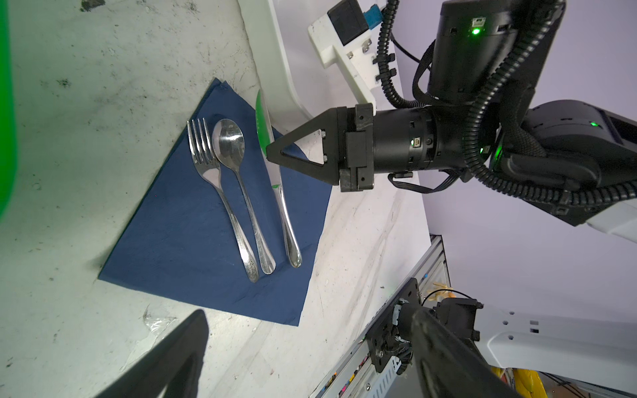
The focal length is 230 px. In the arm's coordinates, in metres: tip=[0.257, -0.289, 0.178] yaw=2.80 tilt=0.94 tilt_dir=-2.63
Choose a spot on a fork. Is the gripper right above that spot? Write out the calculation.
Fork: at (211, 176)
Where the gripper would land: (195, 281)
Gap right in the picture ≈ 0.007 m
Gap up in the picture ≈ 0.095 m
Picture right, in the arm's axes = (cos(yaw), sin(yaw)) = (cos(2.80), sin(2.80)) = (-0.942, 0.335)
Picture up, in the arm's axes = (-sin(yaw), cos(yaw)) = (-0.335, -0.942)
Move = gap right · picture right + gap up · picture up = 0.007 · (-0.942, 0.335) + 0.095 · (-0.335, -0.942) = (-0.038, -0.087) m
Target = tip + move = (0.257, -0.289) + (-0.038, -0.087) = (0.219, -0.376) m
Length of the move = √((-0.038)² + (-0.087)²) = 0.095 m
Lined up (within 0.02 m)? 0.095 ≥ 0.02, so no
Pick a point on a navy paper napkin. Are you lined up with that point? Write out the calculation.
Navy paper napkin: at (186, 237)
Where the gripper would land: (195, 281)
Gap right in the picture ≈ -0.011 m
Gap up in the picture ≈ 0.036 m
Picture right, in the arm's axes = (cos(yaw), sin(yaw)) = (cos(2.80), sin(2.80)) = (-0.942, 0.335)
Picture up, in the arm's axes = (-sin(yaw), cos(yaw)) = (-0.335, -0.942)
Move = gap right · picture right + gap up · picture up = -0.011 · (-0.942, 0.335) + 0.036 · (-0.335, -0.942) = (-0.002, -0.038) m
Target = tip + move = (0.257, -0.289) + (-0.002, -0.038) = (0.255, -0.327) m
Length of the move = √((-0.002)² + (-0.038)²) = 0.038 m
Lined up (within 0.02 m)? 0.038 ≥ 0.02, so no
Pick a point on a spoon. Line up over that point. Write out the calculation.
Spoon: at (229, 141)
Where the gripper would land: (195, 281)
Gap right in the picture ≈ 0.018 m
Gap up in the picture ≈ 0.129 m
Picture right, in the arm's axes = (cos(yaw), sin(yaw)) = (cos(2.80), sin(2.80)) = (-0.942, 0.335)
Picture up, in the arm's axes = (-sin(yaw), cos(yaw)) = (-0.335, -0.942)
Move = gap right · picture right + gap up · picture up = 0.018 · (-0.942, 0.335) + 0.129 · (-0.335, -0.942) = (-0.060, -0.115) m
Target = tip + move = (0.257, -0.289) + (-0.060, -0.115) = (0.197, -0.404) m
Length of the move = √((-0.060)² + (-0.115)²) = 0.130 m
Lined up before moving (within 0.02 m)? 0.130 ≥ 0.02, so no
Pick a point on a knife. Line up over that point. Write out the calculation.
Knife: at (284, 213)
Where the gripper would land: (195, 281)
Gap right in the picture ≈ 0.095 m
Gap up in the picture ≈ 0.066 m
Picture right, in the arm's axes = (cos(yaw), sin(yaw)) = (cos(2.80), sin(2.80)) = (-0.942, 0.335)
Picture up, in the arm's axes = (-sin(yaw), cos(yaw)) = (-0.335, -0.942)
Move = gap right · picture right + gap up · picture up = 0.095 · (-0.942, 0.335) + 0.066 · (-0.335, -0.942) = (-0.112, -0.030) m
Target = tip + move = (0.257, -0.289) + (-0.112, -0.030) = (0.145, -0.319) m
Length of the move = √((-0.112)² + (-0.030)²) = 0.116 m
Lined up before moving (within 0.02 m)? 0.116 ≥ 0.02, so no
